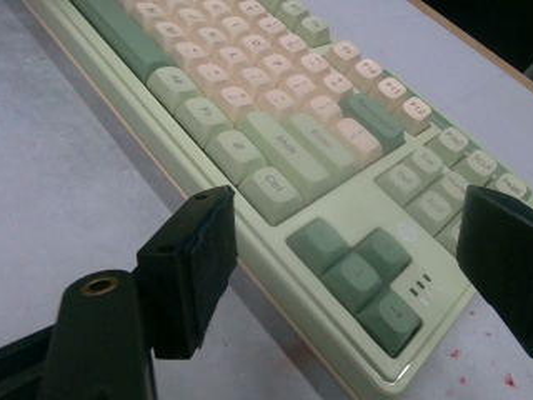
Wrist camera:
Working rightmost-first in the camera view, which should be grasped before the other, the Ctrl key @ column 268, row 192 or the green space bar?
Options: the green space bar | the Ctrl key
the Ctrl key
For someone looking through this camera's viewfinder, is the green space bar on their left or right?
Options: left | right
left
